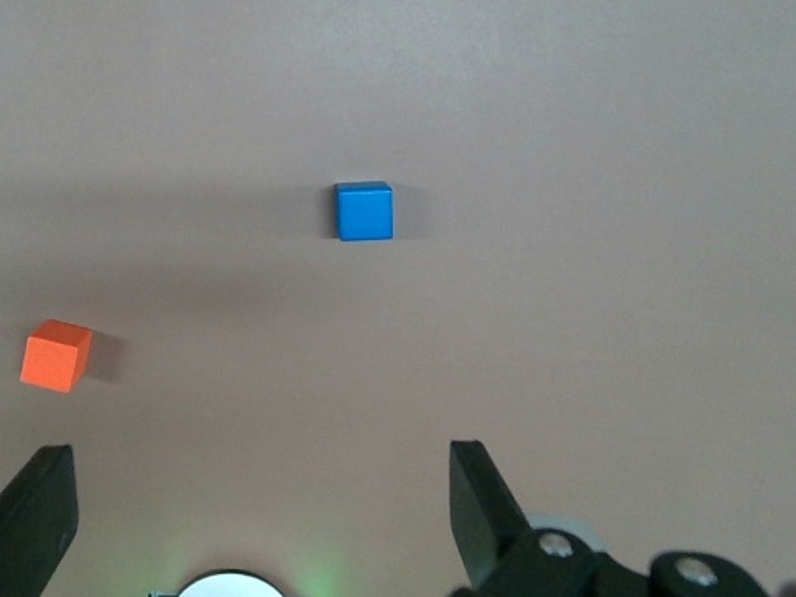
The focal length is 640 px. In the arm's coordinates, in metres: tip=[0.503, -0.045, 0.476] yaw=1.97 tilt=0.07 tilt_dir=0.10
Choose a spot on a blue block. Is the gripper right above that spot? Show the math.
Blue block: pixel (364, 212)
Going straight down, the gripper lands at: (298, 193)
Gap right in the picture ≈ 0.061 m
Gap up in the picture ≈ -0.012 m
Picture right, in the arm's axes = (cos(yaw), sin(yaw)) = (cos(1.97), sin(1.97)) = (-0.389, 0.921)
Picture up, in the arm's axes = (-sin(yaw), cos(yaw)) = (-0.921, -0.389)
Move = gap right * picture right + gap up * picture up = 0.061 * (-0.389, 0.921) + (-0.012) * (-0.921, -0.389) = (-0.013, 0.061) m
Target = tip + move = (0.503, -0.045) + (-0.013, 0.061) = (0.490, 0.016) m
Length of the move = sqrt((-0.013)^2 + 0.061^2) = 0.062 m
Lined up (within 0.02 m)? 0.062 >= 0.02, so no
